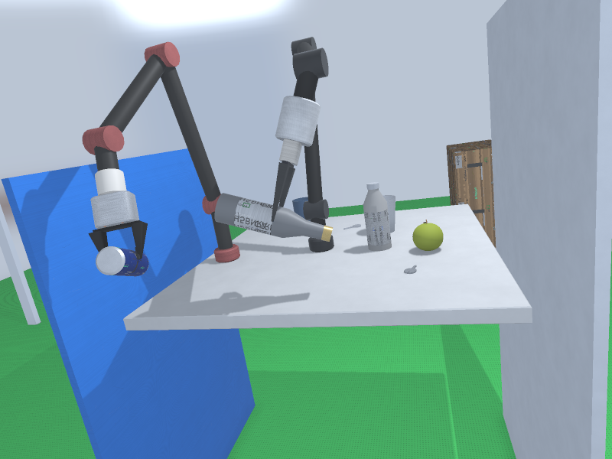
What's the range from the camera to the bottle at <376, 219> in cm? 98.9 cm
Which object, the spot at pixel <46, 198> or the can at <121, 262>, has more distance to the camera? the spot at pixel <46, 198>
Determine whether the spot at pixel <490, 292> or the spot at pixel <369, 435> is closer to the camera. the spot at pixel <490, 292>
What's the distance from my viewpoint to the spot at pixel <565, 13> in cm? 61.1 cm
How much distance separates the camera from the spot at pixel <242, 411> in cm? 169.0 cm
